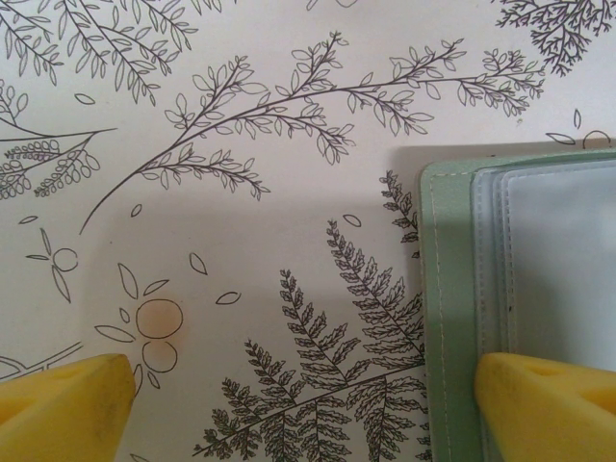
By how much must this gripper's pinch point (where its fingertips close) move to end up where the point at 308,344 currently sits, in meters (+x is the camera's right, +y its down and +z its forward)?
(-0.003, -0.005, 0.006)

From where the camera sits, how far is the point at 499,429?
8.5 centimetres

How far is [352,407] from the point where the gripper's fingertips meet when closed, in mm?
16

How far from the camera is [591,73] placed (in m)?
0.099

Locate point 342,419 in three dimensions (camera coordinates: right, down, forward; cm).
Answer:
(0.8, 5.0, 9.9)

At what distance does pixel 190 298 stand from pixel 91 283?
0.090 feet

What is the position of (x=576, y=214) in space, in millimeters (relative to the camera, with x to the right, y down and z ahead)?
(63, -4, 88)

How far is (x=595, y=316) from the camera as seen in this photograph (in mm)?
90

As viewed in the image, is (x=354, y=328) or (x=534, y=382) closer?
(x=534, y=382)

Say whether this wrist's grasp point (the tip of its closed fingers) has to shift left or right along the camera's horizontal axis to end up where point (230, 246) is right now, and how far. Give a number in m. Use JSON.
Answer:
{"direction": "left", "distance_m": 0.023}

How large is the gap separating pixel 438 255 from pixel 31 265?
0.354 feet

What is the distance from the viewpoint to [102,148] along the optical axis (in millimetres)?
101

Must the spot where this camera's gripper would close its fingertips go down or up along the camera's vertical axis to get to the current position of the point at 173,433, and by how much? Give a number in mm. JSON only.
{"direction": "down", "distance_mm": 20}

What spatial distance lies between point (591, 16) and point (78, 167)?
144 mm

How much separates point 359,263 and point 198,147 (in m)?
0.053

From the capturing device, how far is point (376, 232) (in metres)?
0.099

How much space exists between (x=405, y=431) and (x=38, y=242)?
111mm

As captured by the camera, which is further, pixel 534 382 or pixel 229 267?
pixel 229 267

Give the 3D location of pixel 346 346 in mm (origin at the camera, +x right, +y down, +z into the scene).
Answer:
(9, 30, 99)

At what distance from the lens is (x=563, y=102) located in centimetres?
9.9

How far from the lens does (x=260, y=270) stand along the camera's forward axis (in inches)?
3.93

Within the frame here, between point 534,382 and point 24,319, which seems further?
point 24,319

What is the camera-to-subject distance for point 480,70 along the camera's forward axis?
0.327ft

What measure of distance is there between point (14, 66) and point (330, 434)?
0.432 feet

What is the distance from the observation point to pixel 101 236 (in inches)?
3.98
